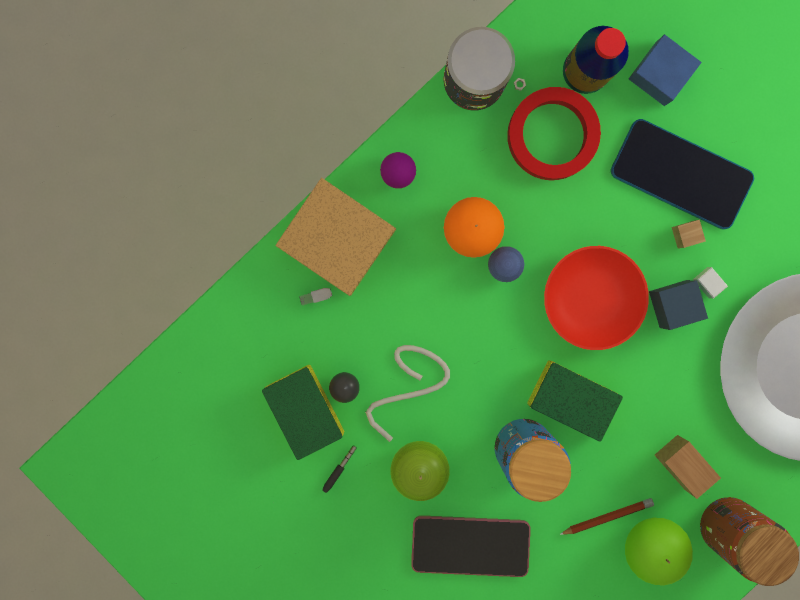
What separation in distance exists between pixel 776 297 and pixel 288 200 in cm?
119.0

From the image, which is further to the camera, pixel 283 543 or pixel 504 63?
pixel 283 543

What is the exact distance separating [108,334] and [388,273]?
113.0 cm

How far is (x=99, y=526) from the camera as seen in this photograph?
118.4cm

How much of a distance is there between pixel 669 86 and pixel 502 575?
61.3 cm

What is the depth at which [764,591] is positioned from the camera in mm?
2127

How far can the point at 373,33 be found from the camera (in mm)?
2099

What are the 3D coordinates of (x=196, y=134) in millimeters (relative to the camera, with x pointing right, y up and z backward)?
(-440, 358, -2104)

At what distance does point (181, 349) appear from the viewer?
1179 millimetres

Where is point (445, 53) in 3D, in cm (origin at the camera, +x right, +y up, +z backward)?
(9.8, 53.2, -209.9)

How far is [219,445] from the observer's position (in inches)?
46.51

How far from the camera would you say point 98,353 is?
6.941 feet

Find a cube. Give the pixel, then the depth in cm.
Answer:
(678, 304), 113.0 cm

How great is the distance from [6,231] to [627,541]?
1.540 metres

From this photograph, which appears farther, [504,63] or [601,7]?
[601,7]

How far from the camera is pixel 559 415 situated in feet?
3.748

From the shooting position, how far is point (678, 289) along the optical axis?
1.130 meters
